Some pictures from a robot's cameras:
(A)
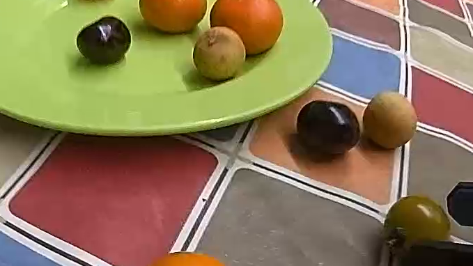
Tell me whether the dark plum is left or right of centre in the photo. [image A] Left
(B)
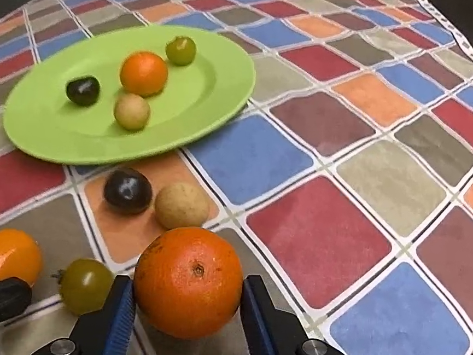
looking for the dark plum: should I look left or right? Left
